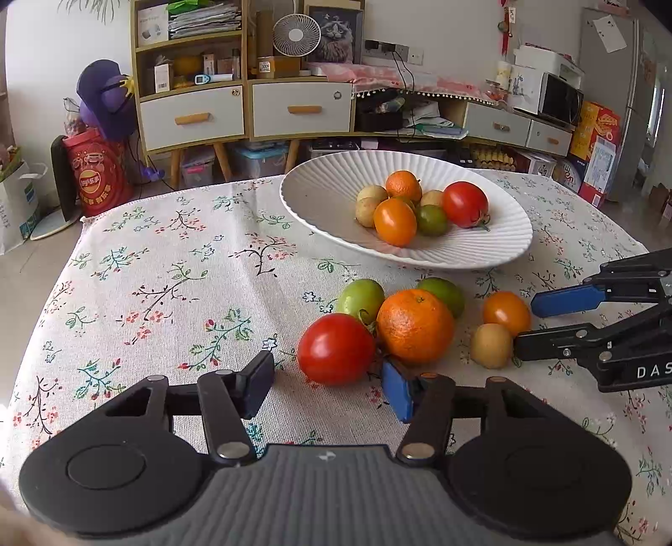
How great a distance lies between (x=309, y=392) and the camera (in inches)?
5.85

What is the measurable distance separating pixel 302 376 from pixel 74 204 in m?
1.26

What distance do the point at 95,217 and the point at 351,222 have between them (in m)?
0.29

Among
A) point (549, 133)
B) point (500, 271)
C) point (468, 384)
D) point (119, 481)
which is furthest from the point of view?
point (549, 133)

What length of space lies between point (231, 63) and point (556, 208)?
1076 millimetres

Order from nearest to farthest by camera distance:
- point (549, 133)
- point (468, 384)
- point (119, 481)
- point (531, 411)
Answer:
point (119, 481), point (531, 411), point (468, 384), point (549, 133)

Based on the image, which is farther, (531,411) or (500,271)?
(500,271)

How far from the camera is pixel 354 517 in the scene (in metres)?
0.04

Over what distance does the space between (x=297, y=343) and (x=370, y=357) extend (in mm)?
46

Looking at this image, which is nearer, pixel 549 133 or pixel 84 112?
pixel 84 112

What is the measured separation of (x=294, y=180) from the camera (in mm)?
247

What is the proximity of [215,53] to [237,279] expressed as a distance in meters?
1.15

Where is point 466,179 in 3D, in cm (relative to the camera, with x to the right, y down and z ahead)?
(14.1, -10.8, 27.9)

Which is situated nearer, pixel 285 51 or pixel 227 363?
pixel 227 363

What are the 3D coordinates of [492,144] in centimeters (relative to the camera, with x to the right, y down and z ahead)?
(79.1, -68.1, 122.8)

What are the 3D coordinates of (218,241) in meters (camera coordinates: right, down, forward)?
(-0.087, -0.037, 0.242)

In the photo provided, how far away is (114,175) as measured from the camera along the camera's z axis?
0.92 meters

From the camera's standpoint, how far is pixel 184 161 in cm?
99.2

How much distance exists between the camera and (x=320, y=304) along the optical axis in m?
0.20

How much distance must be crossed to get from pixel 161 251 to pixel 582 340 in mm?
294

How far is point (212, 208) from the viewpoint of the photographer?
0.28 metres

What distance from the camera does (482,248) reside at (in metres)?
0.20

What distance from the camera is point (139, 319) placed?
177mm
